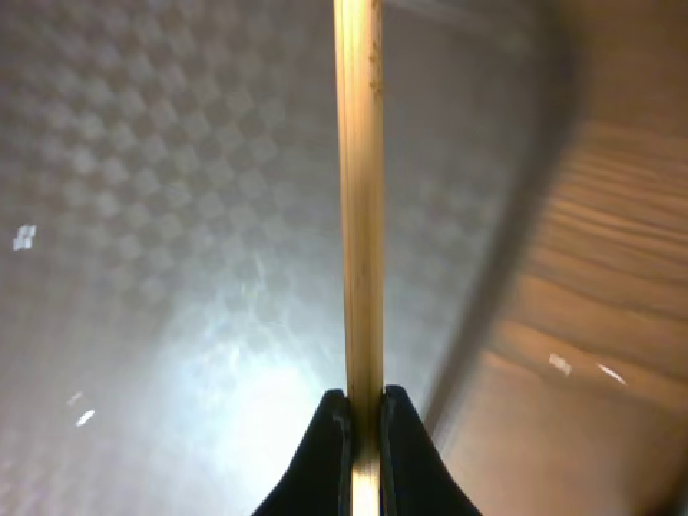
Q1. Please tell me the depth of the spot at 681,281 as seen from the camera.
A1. 211 mm.

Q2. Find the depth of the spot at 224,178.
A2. 235 mm.

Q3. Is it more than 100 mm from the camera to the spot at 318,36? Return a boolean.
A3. True

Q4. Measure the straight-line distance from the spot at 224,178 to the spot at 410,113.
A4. 97 mm.

